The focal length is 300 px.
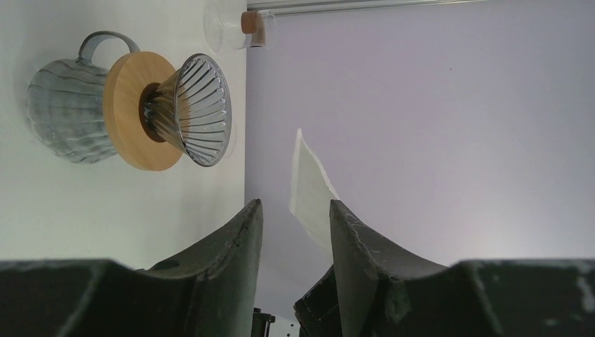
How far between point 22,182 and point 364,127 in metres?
0.730

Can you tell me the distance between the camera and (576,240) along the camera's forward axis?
0.749 metres

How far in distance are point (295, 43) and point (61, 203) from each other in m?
0.732

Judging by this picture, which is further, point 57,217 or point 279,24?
point 279,24

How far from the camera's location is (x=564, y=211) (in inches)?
29.63

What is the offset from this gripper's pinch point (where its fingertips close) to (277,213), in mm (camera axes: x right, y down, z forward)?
(-63, 114, 749)

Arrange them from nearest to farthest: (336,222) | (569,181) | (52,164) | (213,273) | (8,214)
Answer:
(213,273)
(336,222)
(8,214)
(52,164)
(569,181)

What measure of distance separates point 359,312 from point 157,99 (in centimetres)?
27.4

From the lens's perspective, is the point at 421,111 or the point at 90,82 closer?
the point at 90,82

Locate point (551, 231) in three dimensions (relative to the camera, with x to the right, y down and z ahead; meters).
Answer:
(0.641, 0.157, 0.759)

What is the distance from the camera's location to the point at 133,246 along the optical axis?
42.6cm

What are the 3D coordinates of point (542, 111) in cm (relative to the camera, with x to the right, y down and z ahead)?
(61.7, -14.7, 75.6)

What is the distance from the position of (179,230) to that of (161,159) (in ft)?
0.867

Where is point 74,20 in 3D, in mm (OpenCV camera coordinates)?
(-248, -164, 329)

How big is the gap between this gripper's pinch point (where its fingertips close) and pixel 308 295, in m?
0.149

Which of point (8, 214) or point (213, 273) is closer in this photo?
point (213, 273)

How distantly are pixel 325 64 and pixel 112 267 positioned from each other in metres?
0.891

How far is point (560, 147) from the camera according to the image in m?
0.751

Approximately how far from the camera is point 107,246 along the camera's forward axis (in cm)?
38.0

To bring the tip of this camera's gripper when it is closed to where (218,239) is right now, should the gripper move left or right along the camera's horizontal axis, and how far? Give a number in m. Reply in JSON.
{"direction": "left", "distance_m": 0.024}

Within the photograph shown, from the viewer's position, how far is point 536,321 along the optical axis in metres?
0.029

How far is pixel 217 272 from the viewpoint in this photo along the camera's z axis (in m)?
0.066

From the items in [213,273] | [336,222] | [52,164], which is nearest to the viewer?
[213,273]

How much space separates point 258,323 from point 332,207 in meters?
0.505

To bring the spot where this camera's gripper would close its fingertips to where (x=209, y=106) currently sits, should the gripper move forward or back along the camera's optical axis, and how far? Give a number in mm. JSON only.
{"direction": "forward", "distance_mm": 196}

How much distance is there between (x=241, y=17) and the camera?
24.06 inches

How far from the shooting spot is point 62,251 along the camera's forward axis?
0.322 metres
